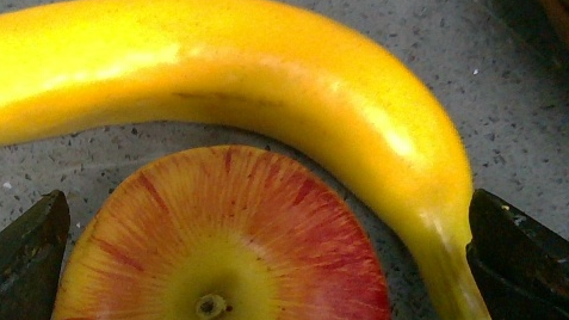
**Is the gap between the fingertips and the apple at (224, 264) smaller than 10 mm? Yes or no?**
No.

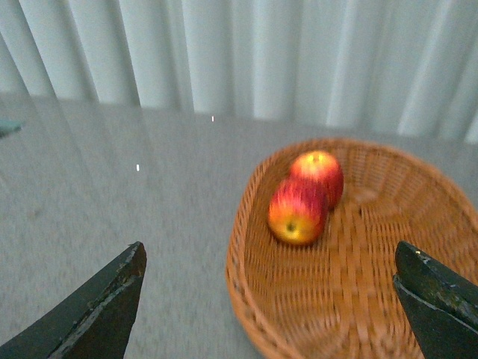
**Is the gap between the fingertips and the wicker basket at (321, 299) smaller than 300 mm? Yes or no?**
Yes.

